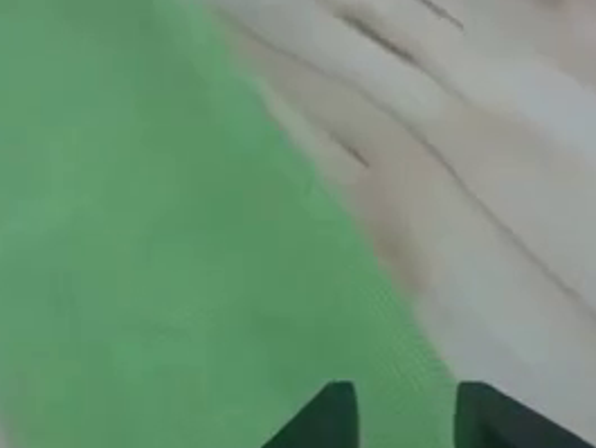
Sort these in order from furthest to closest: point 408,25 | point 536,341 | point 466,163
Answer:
1. point 408,25
2. point 466,163
3. point 536,341

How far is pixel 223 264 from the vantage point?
202 millimetres

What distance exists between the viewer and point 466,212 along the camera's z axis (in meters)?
0.20

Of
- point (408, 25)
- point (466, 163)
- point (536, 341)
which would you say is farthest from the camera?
point (408, 25)

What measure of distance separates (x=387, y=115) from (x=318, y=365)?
0.261ft

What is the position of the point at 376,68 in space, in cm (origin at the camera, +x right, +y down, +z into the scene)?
(2.5, -4.7, 22.9)

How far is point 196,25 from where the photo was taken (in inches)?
9.80

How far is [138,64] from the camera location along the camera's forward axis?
0.801 ft

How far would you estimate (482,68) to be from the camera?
223 mm

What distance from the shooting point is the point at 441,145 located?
21.1 centimetres

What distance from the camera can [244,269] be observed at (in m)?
0.20

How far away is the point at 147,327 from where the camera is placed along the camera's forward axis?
196 millimetres

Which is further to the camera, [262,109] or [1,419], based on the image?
[262,109]

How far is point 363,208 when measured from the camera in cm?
20.4

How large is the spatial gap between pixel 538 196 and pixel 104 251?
12.2 cm

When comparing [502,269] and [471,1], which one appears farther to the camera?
[471,1]

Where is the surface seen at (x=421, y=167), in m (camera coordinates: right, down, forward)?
(0.035, -0.016, 0.208)

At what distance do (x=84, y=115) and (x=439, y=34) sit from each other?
114 mm

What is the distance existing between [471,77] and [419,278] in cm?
6.9

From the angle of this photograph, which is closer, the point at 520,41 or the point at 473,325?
the point at 473,325

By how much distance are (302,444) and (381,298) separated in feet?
0.37

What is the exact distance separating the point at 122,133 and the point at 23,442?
0.315 ft

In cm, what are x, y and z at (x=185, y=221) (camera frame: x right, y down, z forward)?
(-3.2, 0.0, 21.1)
